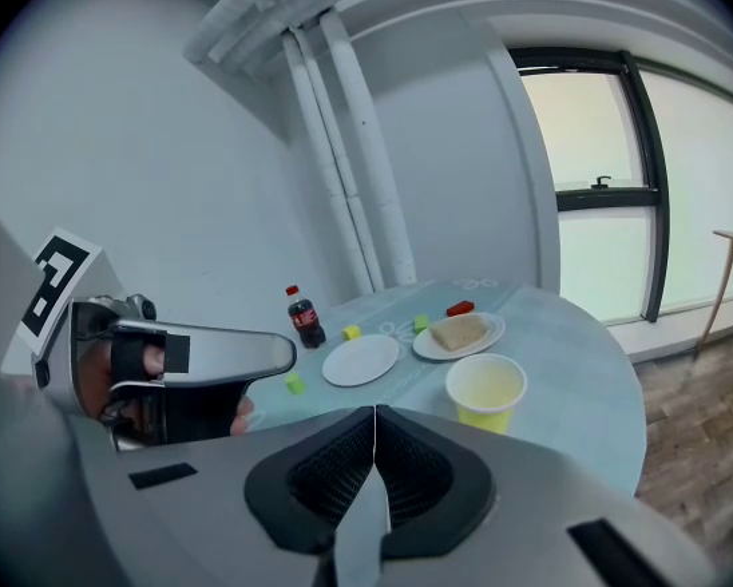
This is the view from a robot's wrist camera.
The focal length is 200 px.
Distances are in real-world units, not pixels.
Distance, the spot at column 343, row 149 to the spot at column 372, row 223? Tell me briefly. Estimated: 303 mm.
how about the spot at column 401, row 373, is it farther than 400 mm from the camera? Nope.
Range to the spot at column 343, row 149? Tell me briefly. About 665 mm from the camera.
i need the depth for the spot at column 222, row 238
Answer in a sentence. It's 620 mm away.
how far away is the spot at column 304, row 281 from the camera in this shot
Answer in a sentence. The camera is 940 mm from the spot at column 304, row 281.
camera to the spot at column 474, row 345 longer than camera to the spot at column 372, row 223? Nope.
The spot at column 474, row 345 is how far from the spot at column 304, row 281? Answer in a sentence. It comes to 806 mm.
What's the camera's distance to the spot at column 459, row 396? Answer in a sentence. I'd estimate 166 mm.
